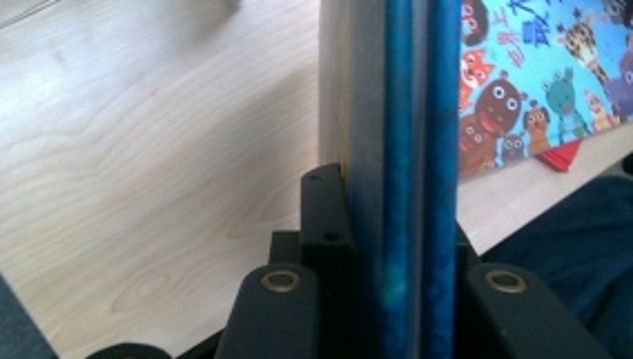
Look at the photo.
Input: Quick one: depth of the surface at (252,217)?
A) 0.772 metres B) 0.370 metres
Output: B)
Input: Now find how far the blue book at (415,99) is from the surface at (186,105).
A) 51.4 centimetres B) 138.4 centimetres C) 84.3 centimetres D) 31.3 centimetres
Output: D)
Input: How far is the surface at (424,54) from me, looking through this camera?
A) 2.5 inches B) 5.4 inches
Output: A)
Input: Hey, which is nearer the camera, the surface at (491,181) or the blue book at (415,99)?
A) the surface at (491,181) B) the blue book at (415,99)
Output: B)
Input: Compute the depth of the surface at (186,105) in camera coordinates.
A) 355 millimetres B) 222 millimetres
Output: A)
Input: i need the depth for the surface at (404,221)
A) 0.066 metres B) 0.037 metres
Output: A)
